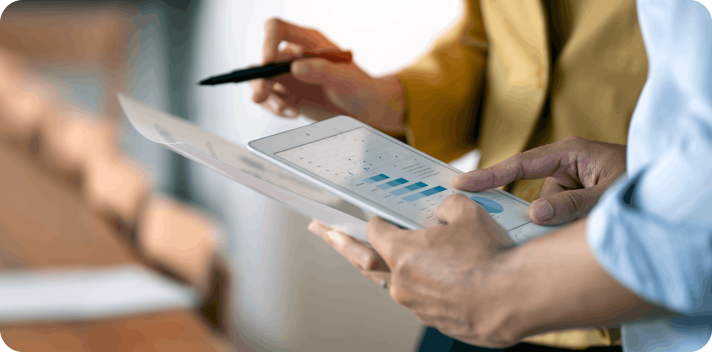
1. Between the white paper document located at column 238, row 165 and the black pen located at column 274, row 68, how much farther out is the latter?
I'd say 0.101 m.
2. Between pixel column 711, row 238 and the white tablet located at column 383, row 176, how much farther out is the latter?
I'd say 0.129 m.
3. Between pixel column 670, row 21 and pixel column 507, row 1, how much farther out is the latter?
I'd say 0.211 m.
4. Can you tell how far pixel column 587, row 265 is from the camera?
Around 0.228 m.
